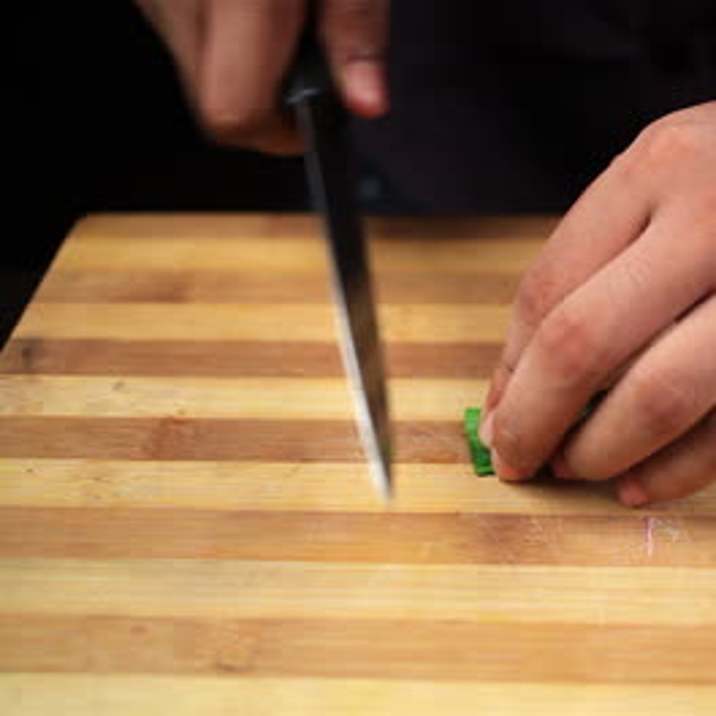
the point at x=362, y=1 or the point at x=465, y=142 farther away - the point at x=465, y=142
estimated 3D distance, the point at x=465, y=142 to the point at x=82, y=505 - 295 mm
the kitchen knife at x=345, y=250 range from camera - 532 mm
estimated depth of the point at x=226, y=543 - 561 mm
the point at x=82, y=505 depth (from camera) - 573 mm
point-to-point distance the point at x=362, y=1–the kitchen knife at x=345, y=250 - 86 mm
